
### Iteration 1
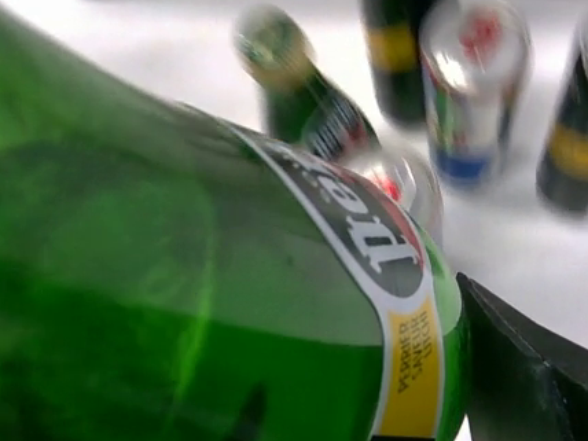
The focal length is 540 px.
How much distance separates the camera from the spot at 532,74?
38.1 cm
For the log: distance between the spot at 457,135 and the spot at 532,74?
13.1 cm
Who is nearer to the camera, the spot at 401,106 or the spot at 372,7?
The spot at 372,7
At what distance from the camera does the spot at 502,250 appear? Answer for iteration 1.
34.8 cm

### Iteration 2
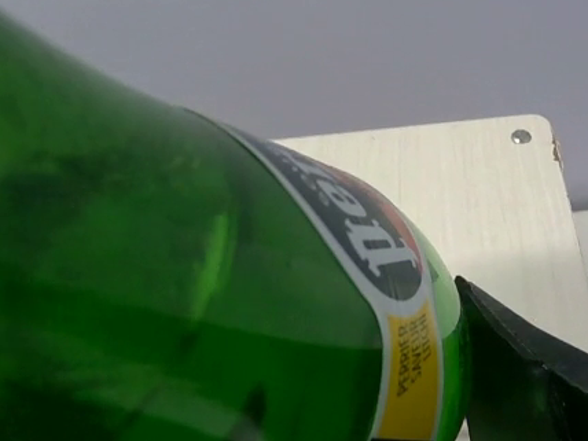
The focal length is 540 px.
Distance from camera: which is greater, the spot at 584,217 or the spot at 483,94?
The spot at 584,217
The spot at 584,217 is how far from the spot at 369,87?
34.6 cm
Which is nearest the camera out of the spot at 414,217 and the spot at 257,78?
The spot at 414,217
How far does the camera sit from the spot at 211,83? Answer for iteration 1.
44.8 cm
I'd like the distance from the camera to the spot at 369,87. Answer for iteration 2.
53.7 cm

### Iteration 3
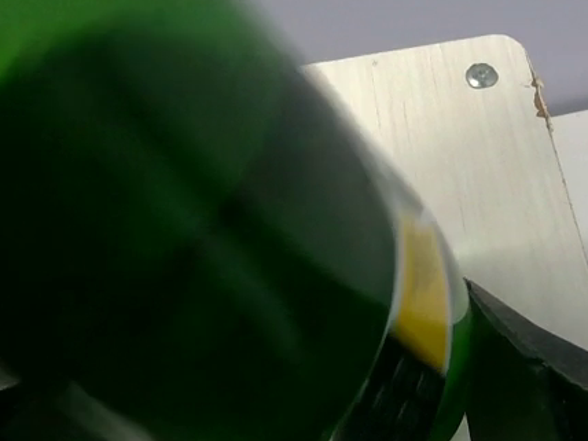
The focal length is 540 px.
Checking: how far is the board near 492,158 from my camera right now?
19.1 cm
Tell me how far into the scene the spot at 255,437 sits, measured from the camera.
9.7 cm
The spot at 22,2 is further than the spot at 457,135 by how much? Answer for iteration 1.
23.5 cm

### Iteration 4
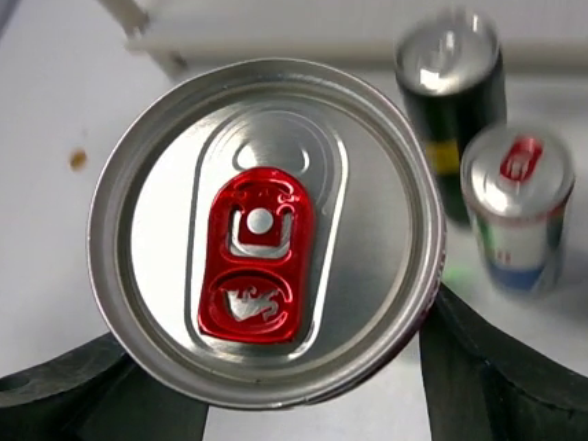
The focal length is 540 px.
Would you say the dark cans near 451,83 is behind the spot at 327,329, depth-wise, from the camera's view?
Yes
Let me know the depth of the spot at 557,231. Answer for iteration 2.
28.6 cm
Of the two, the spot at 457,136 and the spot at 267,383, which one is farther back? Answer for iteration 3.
The spot at 457,136
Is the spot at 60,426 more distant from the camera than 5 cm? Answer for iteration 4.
Yes
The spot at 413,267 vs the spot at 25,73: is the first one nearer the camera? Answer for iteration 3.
No
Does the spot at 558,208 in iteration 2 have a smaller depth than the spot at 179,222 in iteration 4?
No
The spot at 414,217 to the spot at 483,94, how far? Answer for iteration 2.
28.4 cm
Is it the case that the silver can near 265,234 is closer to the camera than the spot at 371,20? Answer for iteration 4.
Yes
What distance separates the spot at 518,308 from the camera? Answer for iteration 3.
16.8 cm
